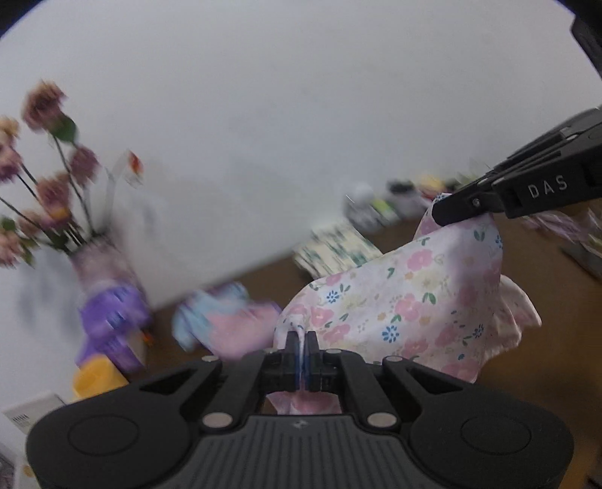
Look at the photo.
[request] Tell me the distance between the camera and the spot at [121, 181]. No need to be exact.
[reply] Approx. 21 inches.
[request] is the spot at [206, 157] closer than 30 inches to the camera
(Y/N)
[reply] Y.
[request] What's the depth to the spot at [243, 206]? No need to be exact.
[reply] Approx. 26 inches.
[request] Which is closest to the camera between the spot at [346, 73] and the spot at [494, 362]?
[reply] The spot at [494, 362].
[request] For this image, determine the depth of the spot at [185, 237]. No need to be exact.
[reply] Approx. 25 inches.
